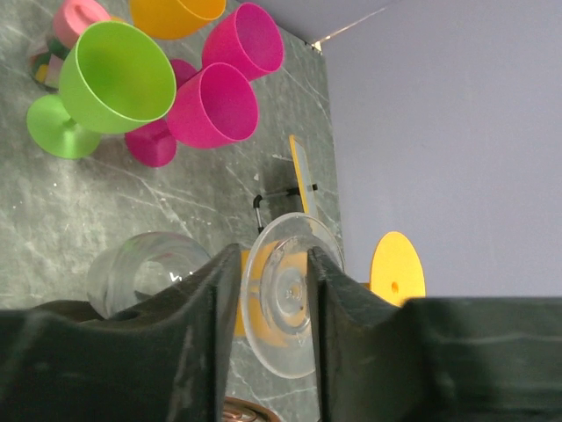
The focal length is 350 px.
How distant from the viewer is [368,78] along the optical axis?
77.4 cm

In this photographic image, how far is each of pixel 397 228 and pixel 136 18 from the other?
59.1cm

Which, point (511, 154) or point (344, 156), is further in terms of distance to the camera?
point (344, 156)

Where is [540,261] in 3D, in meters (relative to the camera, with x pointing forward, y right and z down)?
(0.568, 0.421, 0.088)

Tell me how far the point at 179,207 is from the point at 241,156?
155 millimetres

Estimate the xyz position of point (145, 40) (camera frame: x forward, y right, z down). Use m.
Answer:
(0.301, -0.125, -0.148)

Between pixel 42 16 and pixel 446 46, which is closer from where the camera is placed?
pixel 42 16

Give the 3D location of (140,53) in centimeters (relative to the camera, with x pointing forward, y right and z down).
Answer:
(31.4, -13.5, -14.2)

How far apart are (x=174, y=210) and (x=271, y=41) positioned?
0.863 feet

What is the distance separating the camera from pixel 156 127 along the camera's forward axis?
18.45 inches

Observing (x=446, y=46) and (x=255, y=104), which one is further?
(x=446, y=46)

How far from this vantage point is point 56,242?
37.2 centimetres

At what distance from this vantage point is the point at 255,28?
0.442m

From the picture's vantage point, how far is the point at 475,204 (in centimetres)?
63.3

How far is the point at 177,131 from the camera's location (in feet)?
1.253

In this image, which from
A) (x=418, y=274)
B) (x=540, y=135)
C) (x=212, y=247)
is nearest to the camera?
(x=418, y=274)

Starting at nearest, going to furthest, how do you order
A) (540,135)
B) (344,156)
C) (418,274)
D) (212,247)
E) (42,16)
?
1. (418,274)
2. (42,16)
3. (212,247)
4. (540,135)
5. (344,156)

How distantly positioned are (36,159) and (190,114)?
0.177 meters

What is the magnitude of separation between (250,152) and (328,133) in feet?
0.904

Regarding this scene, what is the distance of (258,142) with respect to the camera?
0.634 m

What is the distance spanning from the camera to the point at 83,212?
39.6cm

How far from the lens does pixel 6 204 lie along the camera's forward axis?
0.343m

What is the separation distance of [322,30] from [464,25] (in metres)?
0.309
